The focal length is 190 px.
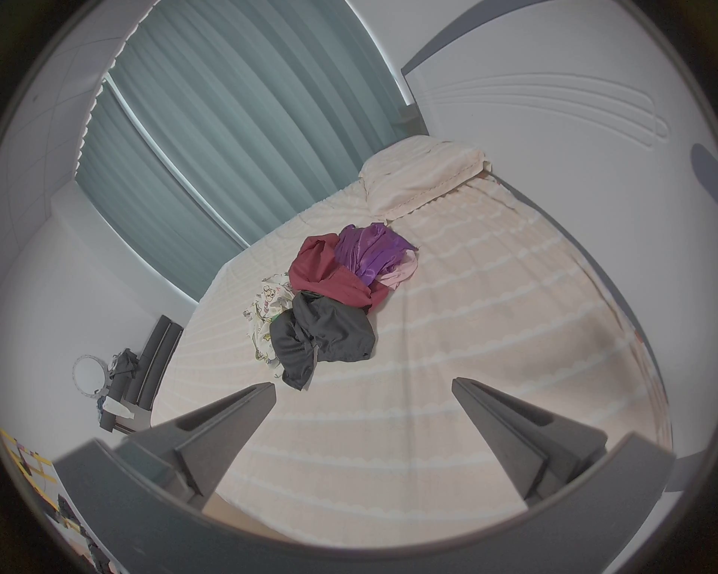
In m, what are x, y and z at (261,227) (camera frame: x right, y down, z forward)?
(-0.892, -0.558, 1.638)

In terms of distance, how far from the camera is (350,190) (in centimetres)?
98.3

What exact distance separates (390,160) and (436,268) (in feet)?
2.06

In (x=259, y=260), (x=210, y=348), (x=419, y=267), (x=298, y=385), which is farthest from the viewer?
(x=259, y=260)

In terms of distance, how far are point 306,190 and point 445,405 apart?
161.0 centimetres

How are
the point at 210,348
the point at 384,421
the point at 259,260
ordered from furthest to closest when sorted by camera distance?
the point at 259,260
the point at 210,348
the point at 384,421

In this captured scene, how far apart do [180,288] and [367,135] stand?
3009 millimetres

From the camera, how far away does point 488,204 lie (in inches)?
16.81

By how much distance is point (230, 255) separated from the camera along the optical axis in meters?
1.84

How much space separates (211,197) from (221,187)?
0.495 ft

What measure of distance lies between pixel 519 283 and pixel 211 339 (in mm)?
1139

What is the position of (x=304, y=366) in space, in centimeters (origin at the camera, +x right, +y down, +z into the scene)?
(-11.7, 17.4, 39.8)

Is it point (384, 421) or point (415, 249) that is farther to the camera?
point (415, 249)

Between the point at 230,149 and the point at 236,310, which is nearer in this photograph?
the point at 236,310

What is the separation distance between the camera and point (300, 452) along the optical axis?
287mm

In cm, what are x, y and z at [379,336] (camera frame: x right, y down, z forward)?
(4.2, 9.7, 37.2)

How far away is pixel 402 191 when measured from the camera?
0.56 meters

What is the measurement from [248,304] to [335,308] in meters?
0.58

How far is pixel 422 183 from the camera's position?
0.54 m

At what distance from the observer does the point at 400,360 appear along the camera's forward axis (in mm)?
320

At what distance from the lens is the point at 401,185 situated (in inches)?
22.01

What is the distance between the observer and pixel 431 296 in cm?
37.1

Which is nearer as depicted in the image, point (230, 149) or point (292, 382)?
point (292, 382)
